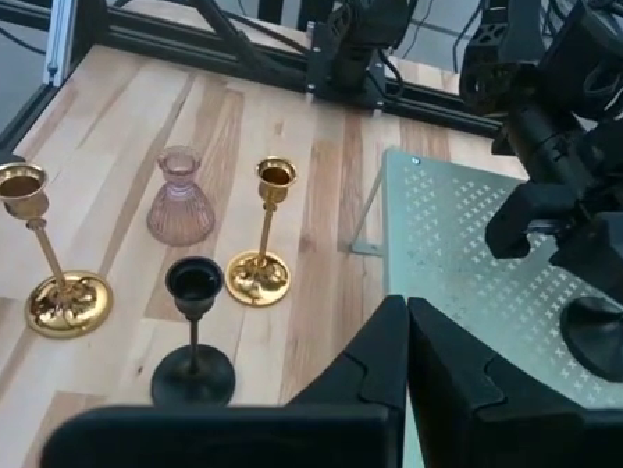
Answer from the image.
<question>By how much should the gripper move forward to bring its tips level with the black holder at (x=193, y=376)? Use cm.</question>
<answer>21.9 centimetres</answer>
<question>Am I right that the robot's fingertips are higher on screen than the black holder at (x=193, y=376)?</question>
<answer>yes</answer>
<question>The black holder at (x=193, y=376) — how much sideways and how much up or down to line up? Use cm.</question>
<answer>left by 15.5 centimetres, down by 18.6 centimetres</answer>
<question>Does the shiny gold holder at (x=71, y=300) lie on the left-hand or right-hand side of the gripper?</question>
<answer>left</answer>
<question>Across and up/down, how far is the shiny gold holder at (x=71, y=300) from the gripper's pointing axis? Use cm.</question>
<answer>left by 26.8 centimetres, down by 13.3 centimetres</answer>
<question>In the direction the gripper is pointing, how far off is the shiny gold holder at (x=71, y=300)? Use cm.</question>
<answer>25.4 centimetres</answer>
